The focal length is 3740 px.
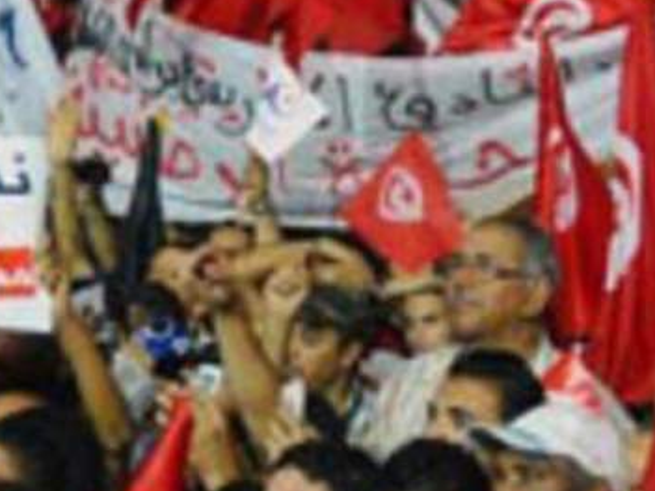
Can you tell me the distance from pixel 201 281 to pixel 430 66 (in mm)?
2026

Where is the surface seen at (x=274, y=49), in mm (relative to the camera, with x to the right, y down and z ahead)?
(-149, -554, 10566)

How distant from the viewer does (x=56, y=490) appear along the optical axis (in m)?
6.44

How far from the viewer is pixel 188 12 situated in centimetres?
1117

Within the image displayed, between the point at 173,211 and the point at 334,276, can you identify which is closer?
the point at 334,276

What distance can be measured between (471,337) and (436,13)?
3.89m

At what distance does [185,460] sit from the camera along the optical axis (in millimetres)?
6442

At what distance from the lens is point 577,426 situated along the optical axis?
21.4 feet

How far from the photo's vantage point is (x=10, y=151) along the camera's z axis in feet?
26.0

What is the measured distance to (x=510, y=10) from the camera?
10.6 meters

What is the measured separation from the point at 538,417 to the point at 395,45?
498 centimetres

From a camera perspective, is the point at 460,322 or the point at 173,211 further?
the point at 173,211

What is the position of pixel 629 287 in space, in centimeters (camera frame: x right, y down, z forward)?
(62, 9, 764)

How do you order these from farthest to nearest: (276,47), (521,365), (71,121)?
(276,47) → (71,121) → (521,365)

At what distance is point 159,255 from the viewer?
921 centimetres

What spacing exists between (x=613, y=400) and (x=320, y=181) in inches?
149

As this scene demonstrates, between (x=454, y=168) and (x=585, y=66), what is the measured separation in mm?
495

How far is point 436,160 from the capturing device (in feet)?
33.6

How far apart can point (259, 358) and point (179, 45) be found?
119 inches

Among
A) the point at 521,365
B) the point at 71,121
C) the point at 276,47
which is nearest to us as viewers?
the point at 521,365

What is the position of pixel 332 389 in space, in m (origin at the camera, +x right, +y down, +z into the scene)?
(0.01, 0.31, 7.95)

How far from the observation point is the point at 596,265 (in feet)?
26.7

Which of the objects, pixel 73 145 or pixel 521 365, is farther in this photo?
pixel 73 145
